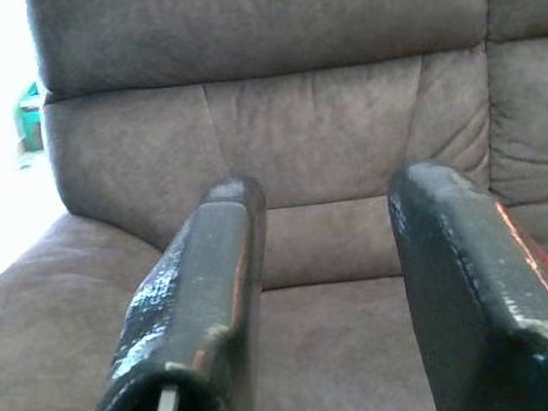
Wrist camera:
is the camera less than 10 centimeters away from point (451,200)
Yes.
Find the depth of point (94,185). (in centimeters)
71.3 centimeters, roughly.
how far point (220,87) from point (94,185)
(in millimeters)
Estimated: 238 millimeters.
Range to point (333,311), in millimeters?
Looks like 659 millimeters.
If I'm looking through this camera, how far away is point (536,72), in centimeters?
About 70.0 centimeters.
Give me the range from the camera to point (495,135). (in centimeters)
Close to 72.1 centimeters.
